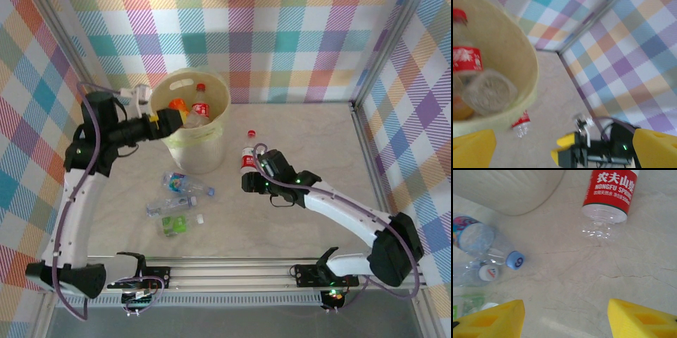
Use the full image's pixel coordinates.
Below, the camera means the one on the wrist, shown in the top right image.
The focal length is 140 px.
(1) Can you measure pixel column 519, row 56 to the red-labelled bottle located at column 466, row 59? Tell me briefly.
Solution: Approximately 0.106 meters.
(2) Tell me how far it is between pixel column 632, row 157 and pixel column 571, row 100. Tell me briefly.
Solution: approx 0.506 meters
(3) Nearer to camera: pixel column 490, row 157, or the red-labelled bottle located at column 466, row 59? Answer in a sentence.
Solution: I'd say pixel column 490, row 157.
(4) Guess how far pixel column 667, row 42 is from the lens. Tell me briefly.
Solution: Close to 0.645 meters.
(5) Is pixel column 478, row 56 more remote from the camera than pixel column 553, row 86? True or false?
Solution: False.
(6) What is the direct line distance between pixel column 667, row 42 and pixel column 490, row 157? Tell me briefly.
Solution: Just about 0.815 meters.
